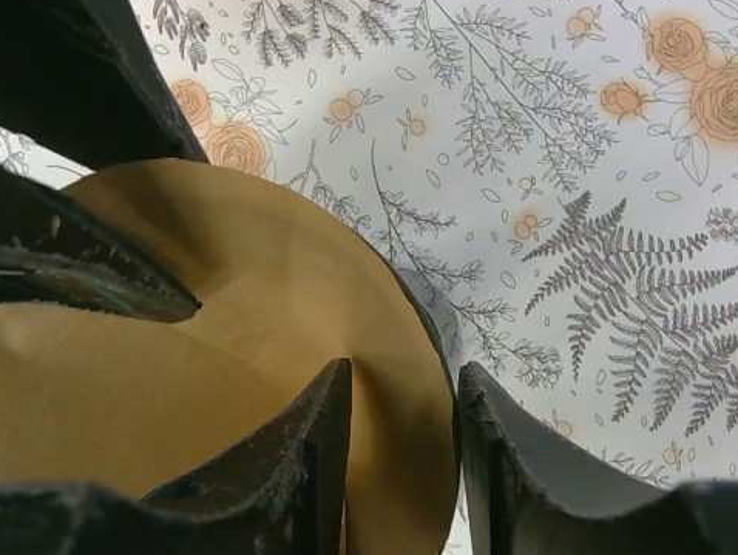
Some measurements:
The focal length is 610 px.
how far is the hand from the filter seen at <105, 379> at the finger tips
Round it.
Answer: Approximately 3 in.
